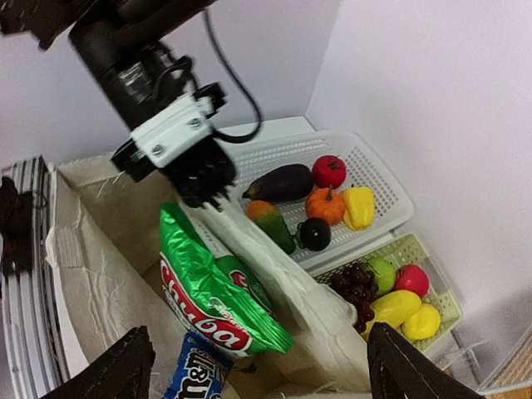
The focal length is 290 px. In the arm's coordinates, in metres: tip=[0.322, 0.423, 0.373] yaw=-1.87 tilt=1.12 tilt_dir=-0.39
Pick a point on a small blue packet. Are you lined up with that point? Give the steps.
Small blue packet: pixel (204, 369)
Spot straight below the gripper: (225, 372)
Gap right in the picture ≈ -0.020 m
Gap up in the picture ≈ 0.000 m
Picture right, in the arm's axes = (cos(yaw), sin(yaw)) = (cos(-1.87), sin(-1.87)) = (-0.295, -0.956)
Picture up, in the arm's axes = (-sin(yaw), cos(yaw)) = (0.956, -0.295)
Move = gap right × picture right + gap up × picture up = -0.020 × (-0.295, -0.956) + 0.000 × (0.956, -0.295) = (0.006, 0.019) m
Goal = tip + move = (0.322, 0.423) + (0.006, 0.019) = (0.328, 0.442) m
Distance to move = √(0.006² + 0.019²) = 0.01992 m
Lined up (within 0.02 m)? 0.01992 < 0.02, so yes
